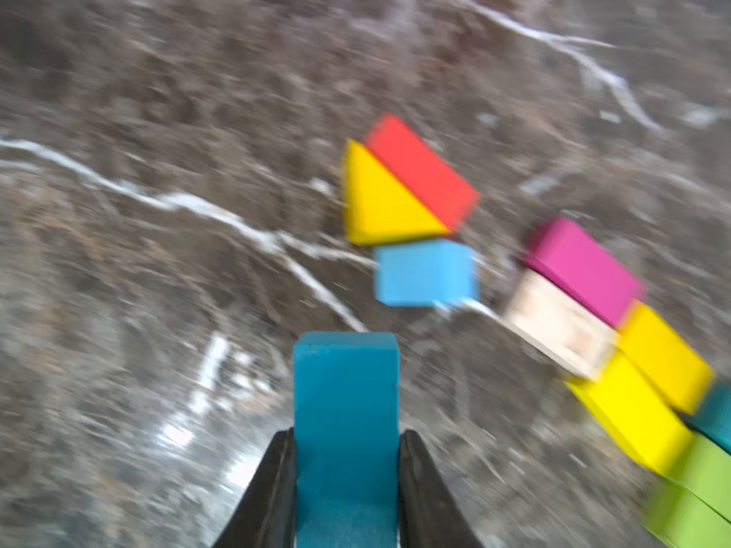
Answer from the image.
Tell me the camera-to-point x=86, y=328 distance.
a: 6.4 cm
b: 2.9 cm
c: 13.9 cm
c: 13.9 cm
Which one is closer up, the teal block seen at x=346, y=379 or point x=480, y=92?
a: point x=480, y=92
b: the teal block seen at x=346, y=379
b: the teal block seen at x=346, y=379
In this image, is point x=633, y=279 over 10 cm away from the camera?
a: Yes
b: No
a: Yes
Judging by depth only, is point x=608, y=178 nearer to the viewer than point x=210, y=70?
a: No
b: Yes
a: No
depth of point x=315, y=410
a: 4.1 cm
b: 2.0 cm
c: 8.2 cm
c: 8.2 cm
